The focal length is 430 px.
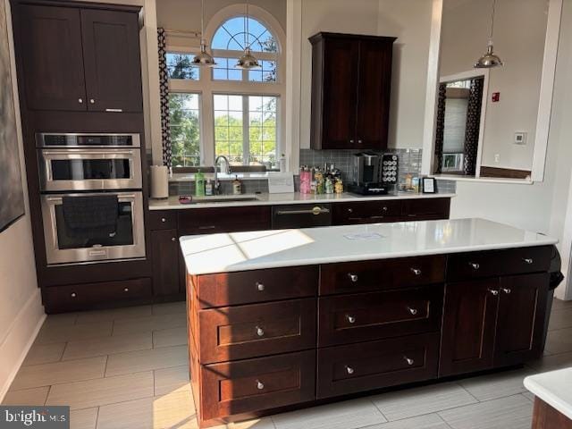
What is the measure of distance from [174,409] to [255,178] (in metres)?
2.60

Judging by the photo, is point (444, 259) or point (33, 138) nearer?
point (444, 259)

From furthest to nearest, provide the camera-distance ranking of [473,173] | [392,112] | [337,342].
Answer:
[473,173]
[392,112]
[337,342]

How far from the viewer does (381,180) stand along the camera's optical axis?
456cm

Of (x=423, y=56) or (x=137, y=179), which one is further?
(x=423, y=56)

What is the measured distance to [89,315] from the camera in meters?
3.54

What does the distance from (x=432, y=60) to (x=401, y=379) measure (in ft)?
10.7

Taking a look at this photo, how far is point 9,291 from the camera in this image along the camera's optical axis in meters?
2.75

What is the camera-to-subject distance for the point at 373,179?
14.8ft

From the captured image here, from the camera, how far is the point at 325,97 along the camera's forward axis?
4312 millimetres

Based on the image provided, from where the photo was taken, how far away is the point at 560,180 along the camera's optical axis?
387 centimetres

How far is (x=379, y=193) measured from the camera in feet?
14.2

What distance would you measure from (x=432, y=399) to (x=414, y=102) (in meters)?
3.17

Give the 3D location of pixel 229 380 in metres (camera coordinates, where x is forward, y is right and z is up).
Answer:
(2.06, -0.27, -0.80)

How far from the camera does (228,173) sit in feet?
15.4

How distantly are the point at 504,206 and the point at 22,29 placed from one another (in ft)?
14.4

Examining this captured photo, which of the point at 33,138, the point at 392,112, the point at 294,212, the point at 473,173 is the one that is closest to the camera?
the point at 33,138

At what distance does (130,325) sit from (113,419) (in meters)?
1.19

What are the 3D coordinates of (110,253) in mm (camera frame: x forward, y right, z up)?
(3537, -1454, -322)

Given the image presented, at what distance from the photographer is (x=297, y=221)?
4.04 m

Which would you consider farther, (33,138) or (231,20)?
(231,20)

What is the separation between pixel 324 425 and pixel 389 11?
416cm

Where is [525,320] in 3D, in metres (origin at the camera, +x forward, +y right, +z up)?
(2.56, 1.44, -0.63)
